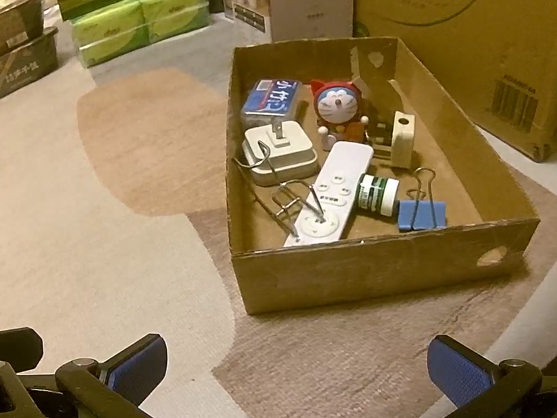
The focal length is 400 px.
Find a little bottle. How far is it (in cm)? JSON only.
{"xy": [377, 196], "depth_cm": 31.7}
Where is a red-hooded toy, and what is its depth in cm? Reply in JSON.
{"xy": [339, 107], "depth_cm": 36.2}
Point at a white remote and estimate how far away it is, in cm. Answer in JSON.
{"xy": [331, 198], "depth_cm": 32.8}
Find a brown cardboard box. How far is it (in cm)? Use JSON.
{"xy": [379, 268], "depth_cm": 25.6}
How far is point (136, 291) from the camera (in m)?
0.296
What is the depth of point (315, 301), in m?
0.274
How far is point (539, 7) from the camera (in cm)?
28.0
